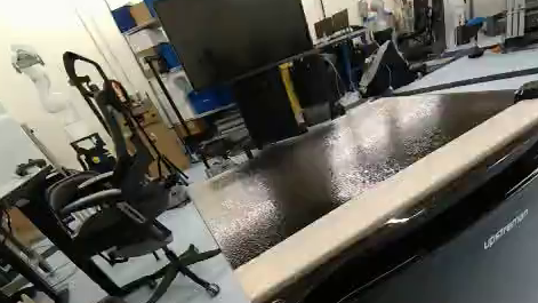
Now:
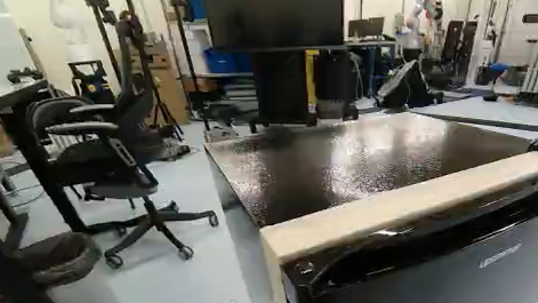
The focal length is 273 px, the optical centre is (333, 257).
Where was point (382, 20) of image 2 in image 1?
[345, 12]
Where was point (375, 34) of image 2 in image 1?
[342, 28]
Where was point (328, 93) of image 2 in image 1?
[311, 99]
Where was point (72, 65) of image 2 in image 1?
[74, 144]
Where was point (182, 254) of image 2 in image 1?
[209, 292]
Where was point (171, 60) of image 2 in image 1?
[161, 113]
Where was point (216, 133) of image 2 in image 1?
[216, 168]
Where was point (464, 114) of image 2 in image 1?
[450, 79]
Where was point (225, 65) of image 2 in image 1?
[209, 103]
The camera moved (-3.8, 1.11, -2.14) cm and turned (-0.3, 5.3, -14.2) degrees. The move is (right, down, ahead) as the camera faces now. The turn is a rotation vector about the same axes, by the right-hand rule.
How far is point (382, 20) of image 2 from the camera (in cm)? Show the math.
Match in image 1: (345, 12)
Lens distortion: small
With the camera's turn undone = (345, 12) rotated by (0.3, -5.3, 14.2) degrees = (380, 19)
Shift in x = 380 − 382 = -2 px, too small to triangulate
Depth by eye ≈ 536.5 cm
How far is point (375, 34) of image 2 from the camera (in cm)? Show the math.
Match in image 1: (342, 28)
Lens distortion: small
With the camera's turn undone = (342, 28) rotated by (0.3, -5.3, 14.2) degrees = (373, 34)
Shift in x = 373 − 375 = -2 px, too small to triangulate
Depth by eye ≈ 563.5 cm
